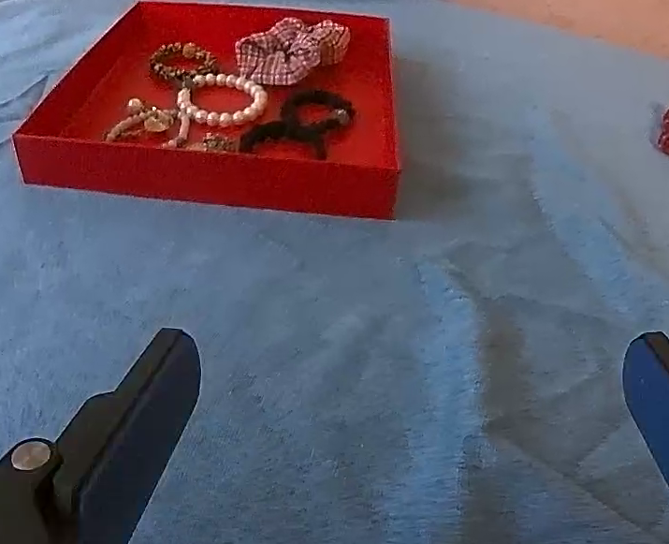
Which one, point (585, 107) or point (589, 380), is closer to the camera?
point (589, 380)

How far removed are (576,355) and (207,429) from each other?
0.172 m

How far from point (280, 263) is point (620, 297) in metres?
0.184

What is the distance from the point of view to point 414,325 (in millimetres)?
270

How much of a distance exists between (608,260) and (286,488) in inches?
8.68

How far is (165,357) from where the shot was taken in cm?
10.1

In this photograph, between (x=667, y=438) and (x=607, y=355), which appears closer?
(x=667, y=438)

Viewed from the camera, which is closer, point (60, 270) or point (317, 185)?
point (60, 270)

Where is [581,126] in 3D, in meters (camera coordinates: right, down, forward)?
(0.198, -0.114, 0.422)

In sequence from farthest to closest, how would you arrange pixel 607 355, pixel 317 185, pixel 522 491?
pixel 317 185, pixel 607 355, pixel 522 491

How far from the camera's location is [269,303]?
0.907ft

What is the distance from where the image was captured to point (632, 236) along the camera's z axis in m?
0.325

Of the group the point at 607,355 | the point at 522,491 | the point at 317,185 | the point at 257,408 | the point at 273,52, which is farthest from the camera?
the point at 273,52

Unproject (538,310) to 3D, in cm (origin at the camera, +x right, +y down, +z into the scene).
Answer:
(10.3, 2.2, 28.1)

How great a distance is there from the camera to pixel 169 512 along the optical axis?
19.8 centimetres

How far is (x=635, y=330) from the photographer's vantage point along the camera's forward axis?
0.269 m

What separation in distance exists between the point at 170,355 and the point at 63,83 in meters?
0.332

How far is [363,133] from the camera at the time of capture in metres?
0.393

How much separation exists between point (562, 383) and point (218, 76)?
33.1 cm

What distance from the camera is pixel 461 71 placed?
0.483 metres

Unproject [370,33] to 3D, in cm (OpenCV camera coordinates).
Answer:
(2.9, -21.0, 47.8)

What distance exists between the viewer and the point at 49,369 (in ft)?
0.779

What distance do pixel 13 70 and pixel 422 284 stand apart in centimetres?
39.9
